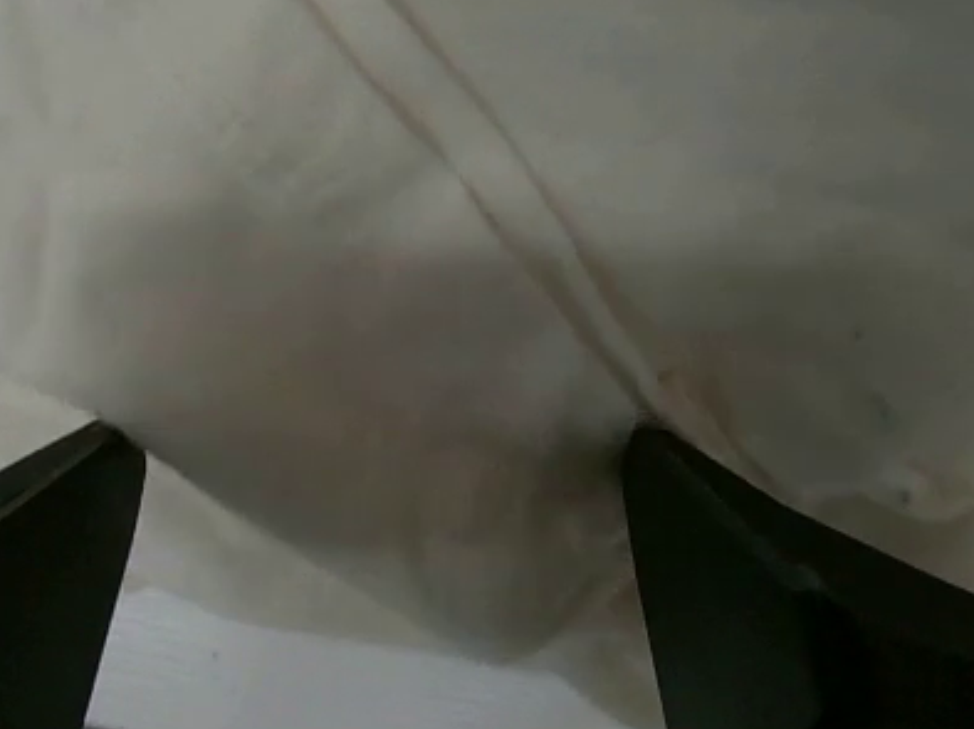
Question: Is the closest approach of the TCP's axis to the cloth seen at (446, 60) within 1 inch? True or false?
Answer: False

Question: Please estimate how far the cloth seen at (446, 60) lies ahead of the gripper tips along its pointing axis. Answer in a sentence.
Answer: The forward offset of the cloth seen at (446, 60) from the gripper's fingertips along the gripper's pointing direction is 1.3 inches.

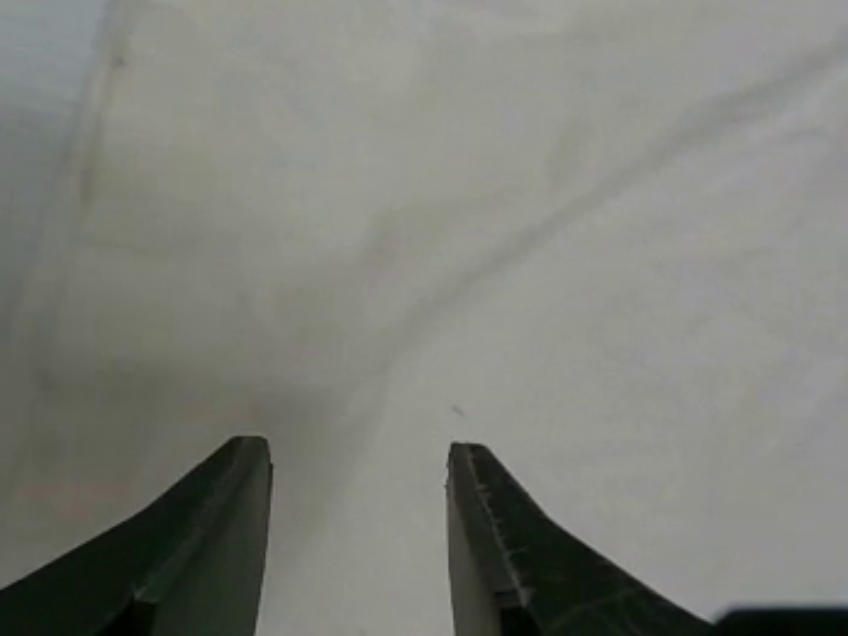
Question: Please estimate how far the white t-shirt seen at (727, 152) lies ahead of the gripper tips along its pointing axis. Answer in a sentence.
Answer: The forward offset of the white t-shirt seen at (727, 152) from the gripper's fingertips along the gripper's pointing direction is 4.0 inches.

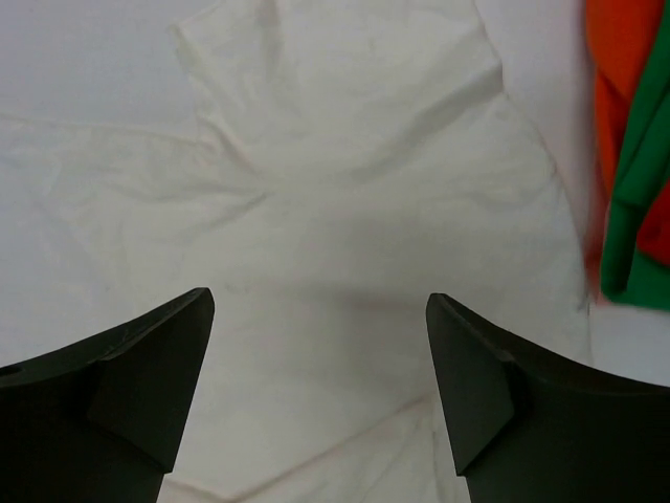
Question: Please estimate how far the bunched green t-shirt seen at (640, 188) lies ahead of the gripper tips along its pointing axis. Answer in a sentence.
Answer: The forward offset of the bunched green t-shirt seen at (640, 188) from the gripper's fingertips along the gripper's pointing direction is 2.7 inches.

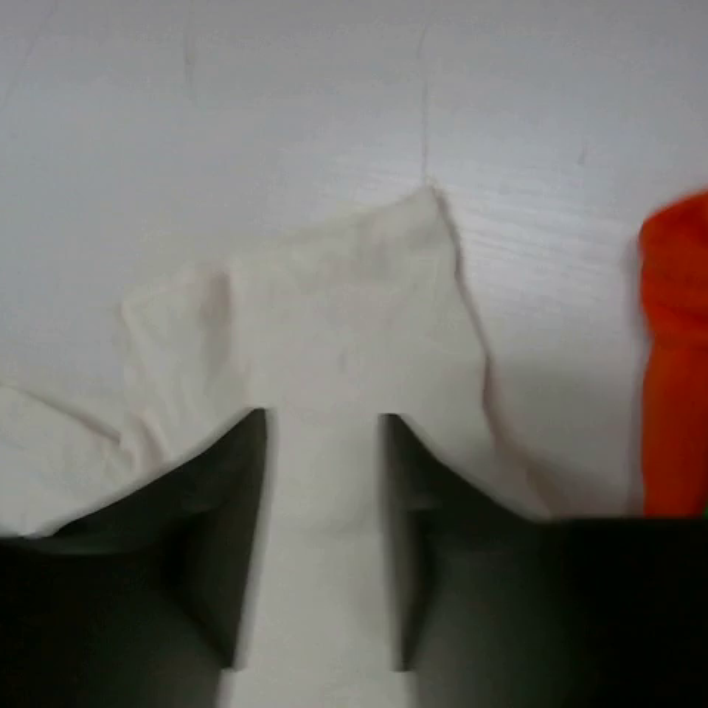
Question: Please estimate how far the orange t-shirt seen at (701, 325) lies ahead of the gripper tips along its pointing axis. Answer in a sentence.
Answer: The forward offset of the orange t-shirt seen at (701, 325) from the gripper's fingertips along the gripper's pointing direction is 1.6 inches.

